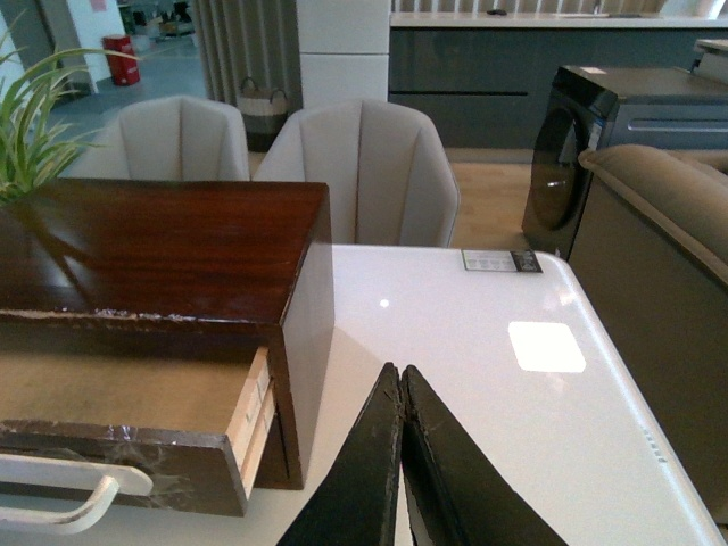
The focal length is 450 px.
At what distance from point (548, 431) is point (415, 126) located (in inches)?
29.81

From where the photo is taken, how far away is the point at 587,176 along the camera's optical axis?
1.598 metres

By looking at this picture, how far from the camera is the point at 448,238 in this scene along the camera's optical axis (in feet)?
3.472

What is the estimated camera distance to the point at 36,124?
2.097 feet

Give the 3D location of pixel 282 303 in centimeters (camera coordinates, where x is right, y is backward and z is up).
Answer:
(-6.2, -34.3, -1.9)

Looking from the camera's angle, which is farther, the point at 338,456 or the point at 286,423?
the point at 286,423

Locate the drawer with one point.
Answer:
(126, 422)

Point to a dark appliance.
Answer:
(556, 165)

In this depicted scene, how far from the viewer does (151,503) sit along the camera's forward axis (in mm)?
277

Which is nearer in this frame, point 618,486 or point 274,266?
point 274,266

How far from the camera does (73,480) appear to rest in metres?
0.263

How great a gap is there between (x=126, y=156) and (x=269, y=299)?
3.173ft

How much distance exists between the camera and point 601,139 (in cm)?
150.3

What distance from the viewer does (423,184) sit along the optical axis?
3.474 feet

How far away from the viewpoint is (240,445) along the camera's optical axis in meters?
0.272

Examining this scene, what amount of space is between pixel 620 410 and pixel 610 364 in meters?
0.081

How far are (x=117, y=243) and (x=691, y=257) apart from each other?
1.261 m

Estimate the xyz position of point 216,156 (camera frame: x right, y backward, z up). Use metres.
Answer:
(-0.366, -1.120, 0.303)

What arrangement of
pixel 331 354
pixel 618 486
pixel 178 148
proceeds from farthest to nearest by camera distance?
pixel 178 148, pixel 331 354, pixel 618 486
